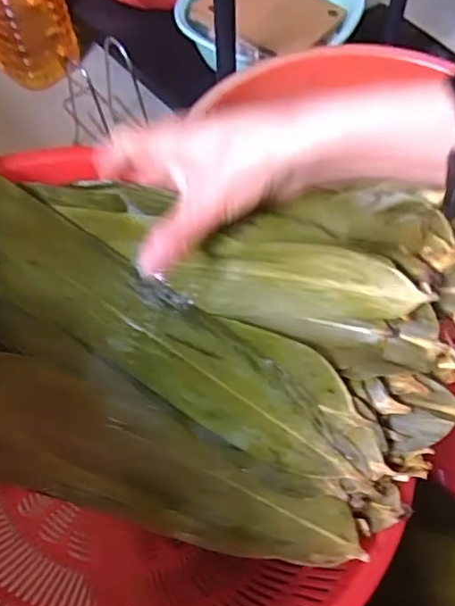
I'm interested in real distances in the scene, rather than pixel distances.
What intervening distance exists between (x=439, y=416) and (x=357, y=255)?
10.7cm

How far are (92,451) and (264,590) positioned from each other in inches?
6.48

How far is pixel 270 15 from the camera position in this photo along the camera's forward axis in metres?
0.867

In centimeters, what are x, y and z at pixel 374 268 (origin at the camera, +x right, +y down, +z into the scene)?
(8.6, -1.6, 35.1)

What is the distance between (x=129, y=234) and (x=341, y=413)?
0.688 ft

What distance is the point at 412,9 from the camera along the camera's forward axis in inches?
42.03

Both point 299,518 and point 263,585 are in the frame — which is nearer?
point 299,518

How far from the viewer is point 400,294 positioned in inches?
13.66

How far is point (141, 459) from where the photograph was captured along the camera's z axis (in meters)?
0.420

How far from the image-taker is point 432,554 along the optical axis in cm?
44.3

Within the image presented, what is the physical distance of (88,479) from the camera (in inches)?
16.72

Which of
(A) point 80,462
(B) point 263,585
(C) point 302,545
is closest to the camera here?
(C) point 302,545

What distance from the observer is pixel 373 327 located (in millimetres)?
373

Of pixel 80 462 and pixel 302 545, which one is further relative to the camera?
pixel 80 462

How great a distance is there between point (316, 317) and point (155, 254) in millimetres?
113

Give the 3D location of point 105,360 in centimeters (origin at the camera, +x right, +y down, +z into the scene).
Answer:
(-9.1, 4.7, 43.5)

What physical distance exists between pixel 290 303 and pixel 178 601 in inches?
8.84

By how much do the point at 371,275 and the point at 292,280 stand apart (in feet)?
0.193

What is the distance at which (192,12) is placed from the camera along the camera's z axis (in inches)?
34.30

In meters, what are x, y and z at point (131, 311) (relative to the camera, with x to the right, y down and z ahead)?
(-0.071, 0.012, 0.442)

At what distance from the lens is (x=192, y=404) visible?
40.2 cm

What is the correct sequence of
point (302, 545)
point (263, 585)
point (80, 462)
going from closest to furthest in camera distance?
point (302, 545)
point (263, 585)
point (80, 462)

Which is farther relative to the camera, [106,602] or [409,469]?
[106,602]
